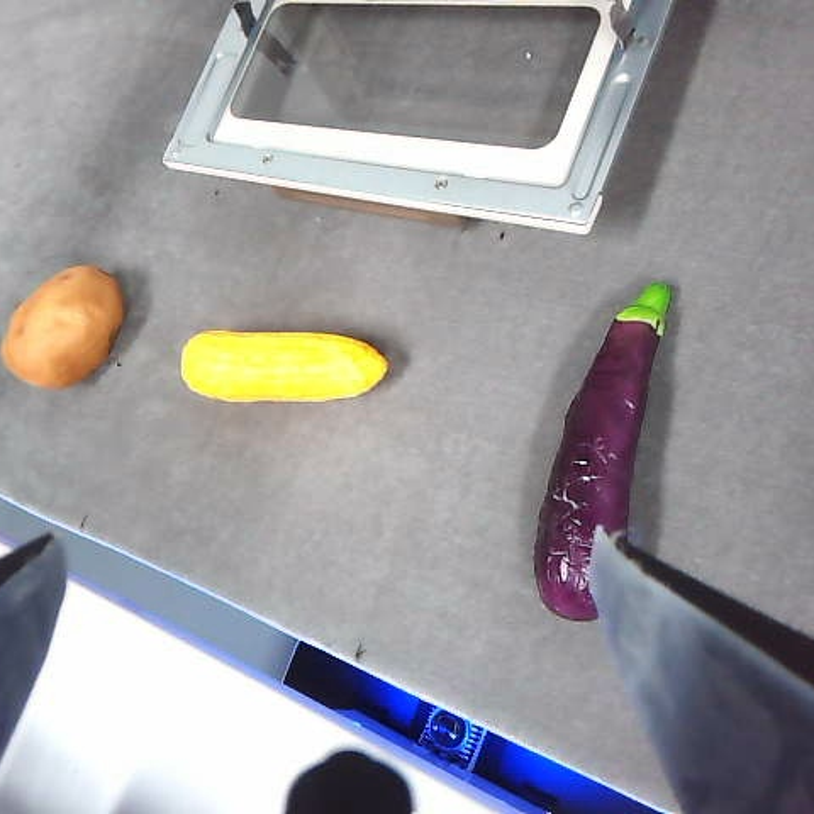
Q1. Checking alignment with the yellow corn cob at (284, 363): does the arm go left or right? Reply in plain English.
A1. Left.

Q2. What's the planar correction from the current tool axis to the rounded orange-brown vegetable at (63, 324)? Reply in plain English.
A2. You'd move 18.3 centimeters to the left and 6.2 centimeters down.

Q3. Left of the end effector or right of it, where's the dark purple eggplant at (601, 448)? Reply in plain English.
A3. Confirmed: right.

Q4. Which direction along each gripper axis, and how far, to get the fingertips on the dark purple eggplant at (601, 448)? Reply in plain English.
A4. The TCP reaches the dark purple eggplant at (601, 448) after a tool-frame translation of 12.1 centimeters to the right, 7.6 centimeters down and 22.0 centimeters forward.

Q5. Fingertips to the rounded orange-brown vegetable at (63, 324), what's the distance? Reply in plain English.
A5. approx 43.6 centimeters

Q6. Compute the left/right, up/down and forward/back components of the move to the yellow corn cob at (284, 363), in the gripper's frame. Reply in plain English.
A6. Using the gripper's own axes, the move from the fingertips to the yellow corn cob at (284, 363) is 3.2 centimeters to the left, 6.5 centimeters down and 31.6 centimeters forward.

